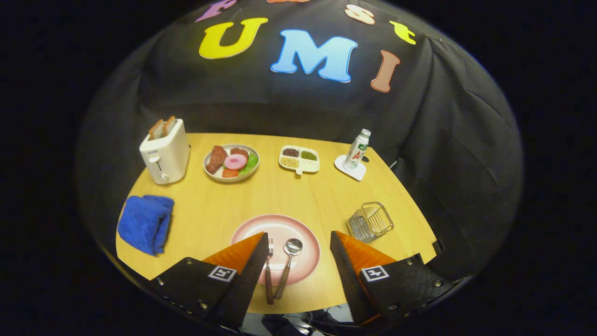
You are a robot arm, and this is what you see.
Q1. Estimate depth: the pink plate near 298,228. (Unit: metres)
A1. 0.354 m.

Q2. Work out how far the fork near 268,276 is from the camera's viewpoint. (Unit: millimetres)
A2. 239 mm.

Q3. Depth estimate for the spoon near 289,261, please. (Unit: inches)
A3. 11.1 in.

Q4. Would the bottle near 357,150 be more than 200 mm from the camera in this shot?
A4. Yes.

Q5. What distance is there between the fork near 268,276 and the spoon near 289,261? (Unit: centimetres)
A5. 6.2 cm.

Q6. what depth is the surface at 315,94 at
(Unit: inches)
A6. 24.8 in.

